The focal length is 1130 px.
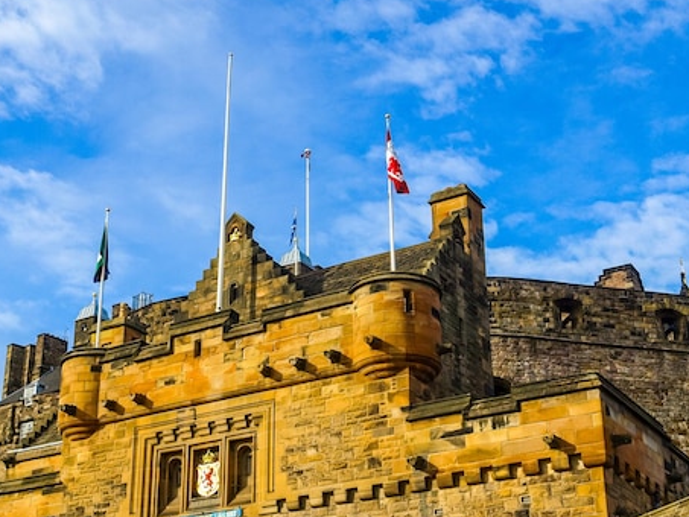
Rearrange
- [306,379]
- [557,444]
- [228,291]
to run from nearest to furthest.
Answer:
[557,444], [306,379], [228,291]

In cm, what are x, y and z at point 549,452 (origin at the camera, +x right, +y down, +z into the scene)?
(326, 308, 1801)

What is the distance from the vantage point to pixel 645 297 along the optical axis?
4158 centimetres

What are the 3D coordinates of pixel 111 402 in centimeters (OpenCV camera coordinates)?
(-486, 300, 2361)

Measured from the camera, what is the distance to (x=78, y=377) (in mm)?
24287

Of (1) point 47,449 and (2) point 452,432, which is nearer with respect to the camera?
(2) point 452,432

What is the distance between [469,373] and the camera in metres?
23.9

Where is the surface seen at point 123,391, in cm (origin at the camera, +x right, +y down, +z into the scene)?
(-462, 279, 2367)

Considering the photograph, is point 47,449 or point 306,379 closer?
point 306,379

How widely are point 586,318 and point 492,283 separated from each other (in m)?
3.59

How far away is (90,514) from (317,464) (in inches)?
219

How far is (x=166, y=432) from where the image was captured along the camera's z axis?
74.6 ft

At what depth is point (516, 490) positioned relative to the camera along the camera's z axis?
59.8 feet

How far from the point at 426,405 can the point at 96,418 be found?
7.91 meters

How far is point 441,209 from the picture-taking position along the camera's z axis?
26823mm

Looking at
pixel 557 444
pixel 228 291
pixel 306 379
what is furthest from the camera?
pixel 228 291

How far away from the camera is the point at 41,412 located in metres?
46.3

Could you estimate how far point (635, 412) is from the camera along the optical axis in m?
19.2

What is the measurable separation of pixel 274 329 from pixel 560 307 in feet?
68.4

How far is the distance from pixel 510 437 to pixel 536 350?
21487 mm

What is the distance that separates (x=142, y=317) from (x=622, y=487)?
30429 millimetres

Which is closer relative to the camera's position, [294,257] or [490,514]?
[490,514]

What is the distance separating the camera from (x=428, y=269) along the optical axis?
76.3 feet
